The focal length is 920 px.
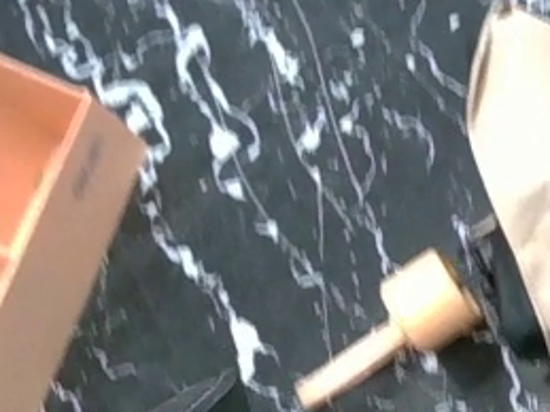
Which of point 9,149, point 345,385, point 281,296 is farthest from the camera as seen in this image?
point 9,149

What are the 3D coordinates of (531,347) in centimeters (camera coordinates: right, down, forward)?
(8.7, 4.8, 30.2)

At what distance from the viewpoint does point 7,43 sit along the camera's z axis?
593 mm

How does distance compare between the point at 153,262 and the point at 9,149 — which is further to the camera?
the point at 9,149

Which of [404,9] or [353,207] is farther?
[404,9]

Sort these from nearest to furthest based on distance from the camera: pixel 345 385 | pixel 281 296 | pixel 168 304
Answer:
pixel 345 385
pixel 281 296
pixel 168 304

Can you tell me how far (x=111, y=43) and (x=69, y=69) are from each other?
2.9 cm

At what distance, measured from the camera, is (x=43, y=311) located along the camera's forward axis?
0.427 meters

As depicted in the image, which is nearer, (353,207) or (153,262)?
(353,207)

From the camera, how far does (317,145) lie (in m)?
0.418

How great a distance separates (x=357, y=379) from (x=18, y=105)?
227 mm

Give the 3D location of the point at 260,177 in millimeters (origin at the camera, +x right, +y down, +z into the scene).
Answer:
(-5, -12, 428)

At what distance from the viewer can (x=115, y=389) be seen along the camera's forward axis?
0.409 meters

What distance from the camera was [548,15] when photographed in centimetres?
38.6

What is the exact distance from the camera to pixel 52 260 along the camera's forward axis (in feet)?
1.409

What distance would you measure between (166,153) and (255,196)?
66 mm

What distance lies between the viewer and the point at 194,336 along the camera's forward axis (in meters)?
0.400

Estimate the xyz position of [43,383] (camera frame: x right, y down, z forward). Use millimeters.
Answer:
(-99, 79, 428)

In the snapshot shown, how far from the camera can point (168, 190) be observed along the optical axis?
455mm

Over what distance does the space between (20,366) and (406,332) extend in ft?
0.599

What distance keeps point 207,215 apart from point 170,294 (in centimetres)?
3.9

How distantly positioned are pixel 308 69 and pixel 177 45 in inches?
3.61

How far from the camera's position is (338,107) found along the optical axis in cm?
42.4
